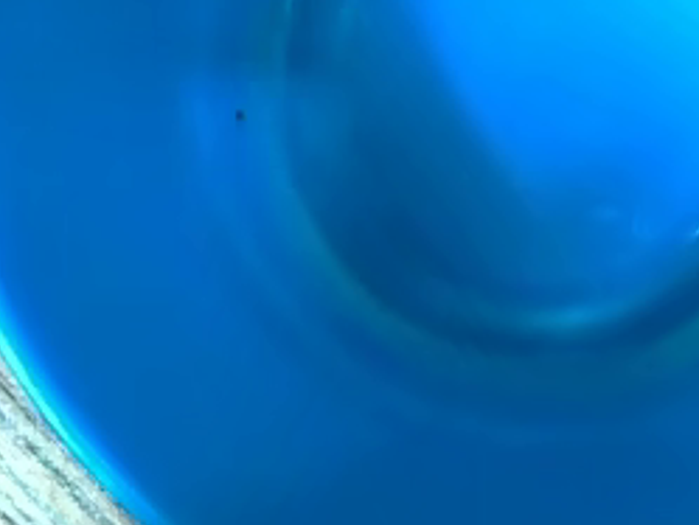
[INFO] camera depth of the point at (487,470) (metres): 0.088
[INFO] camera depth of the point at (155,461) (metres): 0.069
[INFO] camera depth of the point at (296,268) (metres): 0.103
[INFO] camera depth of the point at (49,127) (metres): 0.074
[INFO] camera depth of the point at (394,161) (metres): 0.107
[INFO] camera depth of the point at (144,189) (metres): 0.085
